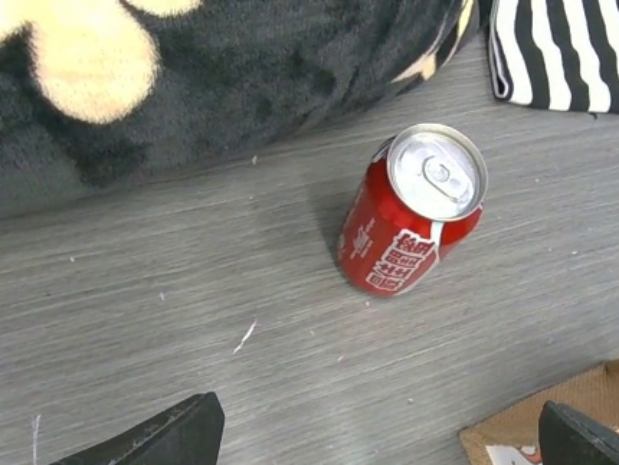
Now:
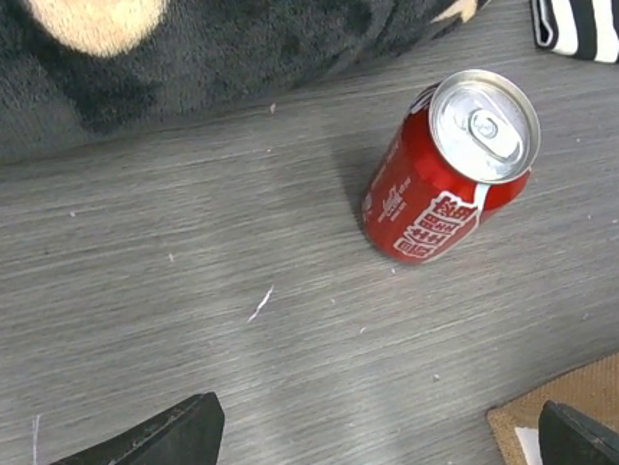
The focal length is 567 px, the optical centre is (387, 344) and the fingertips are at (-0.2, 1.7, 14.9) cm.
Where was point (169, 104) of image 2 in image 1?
[158, 160]
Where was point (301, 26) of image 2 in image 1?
[272, 92]
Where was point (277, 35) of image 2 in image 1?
[251, 100]
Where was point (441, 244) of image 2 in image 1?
[407, 277]
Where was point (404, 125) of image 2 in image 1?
[368, 173]
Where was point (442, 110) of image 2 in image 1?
[399, 159]
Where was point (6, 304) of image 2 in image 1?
[11, 342]
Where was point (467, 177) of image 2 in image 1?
[423, 216]
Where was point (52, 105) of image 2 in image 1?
[56, 165]
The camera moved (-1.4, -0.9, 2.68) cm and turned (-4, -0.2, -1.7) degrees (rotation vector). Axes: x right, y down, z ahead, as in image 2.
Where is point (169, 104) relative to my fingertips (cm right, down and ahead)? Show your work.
Match in image 1: (158, 160)
Lens distortion: small
Corrected for the turn = (158, 160) rotated by (4, 0.2, 1.7) degrees = (161, 109)
Disparity in x = 161 - 169 = -8 px, too small to triangulate
Depth by eye: about 23.5 cm
Right of the camera: about -9.2 cm
Down from the camera: about -10.1 cm
Offset = (right, down, depth) - fingertips = (-9.2, -10.1, 23.5) - (-0.2, 1.7, 14.9) = (-9.0, -11.8, 8.6) cm
Is that point where the fingertips would close? no
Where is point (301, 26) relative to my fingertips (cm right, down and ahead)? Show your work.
Match in image 1: (272, 92)
Lens distortion: small
Corrected for the turn = (272, 92) rotated by (4, 0.2, 1.7) degrees = (278, 40)
Disparity in x = 278 - 301 = -23 px
Pixels from centre = 278 - 387 = -109 px
Depth = (focal length * move right - pixels from centre * move ahead) / disparity = (567 * (-1.4) - (-109) * 2.68) / (-23) = (-793.8 - (-292.12)) / (-23) = -501.68 / (-23) = 21.8 cm
Right of the camera: about -3.3 cm
Down from the camera: about -12.4 cm
Offset = (right, down, depth) - fingertips = (-3.3, -12.4, 21.8) - (-0.2, 1.7, 14.9) = (-3.1, -14.1, 6.9) cm
Is that point where the fingertips would close? no
